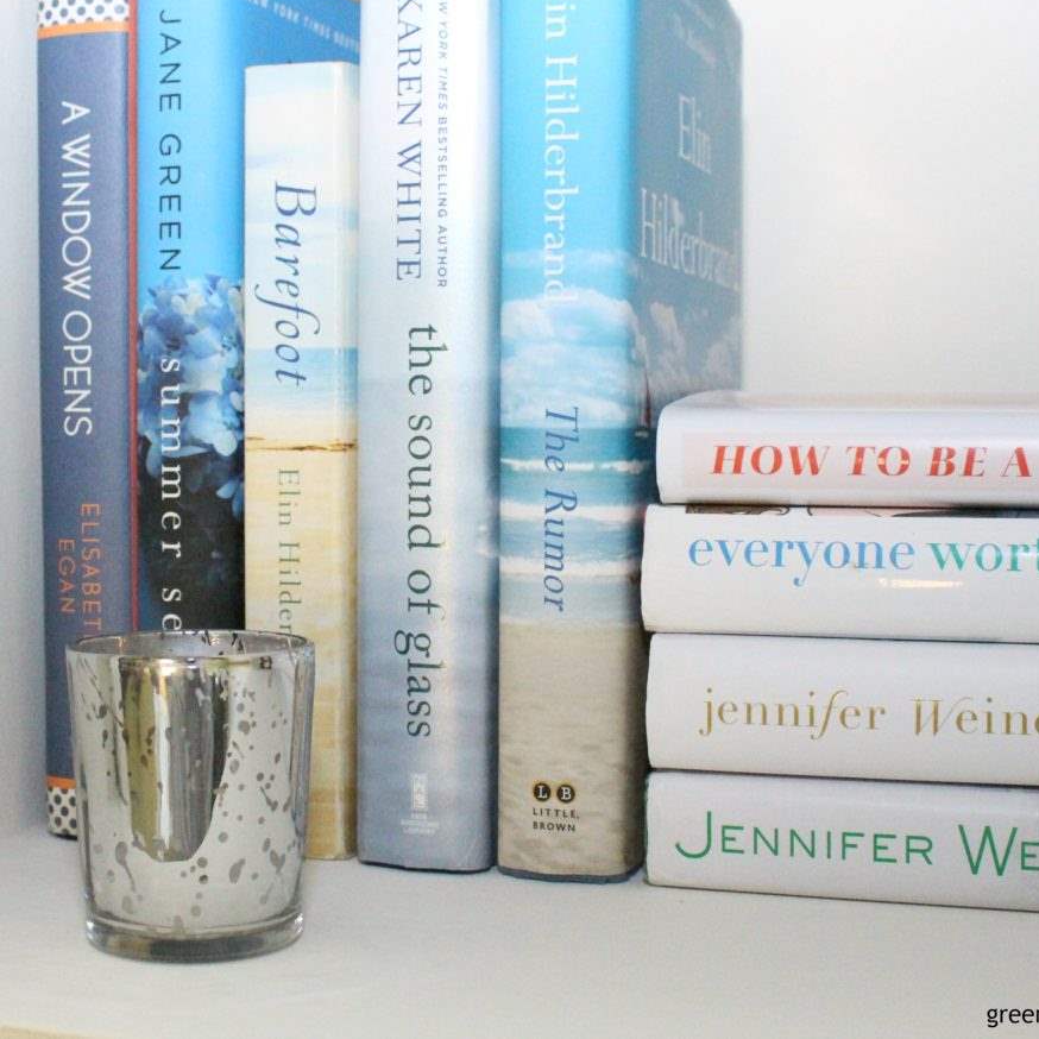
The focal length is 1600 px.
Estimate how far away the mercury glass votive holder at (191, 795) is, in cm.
49.8
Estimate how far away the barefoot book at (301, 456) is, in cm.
62.1
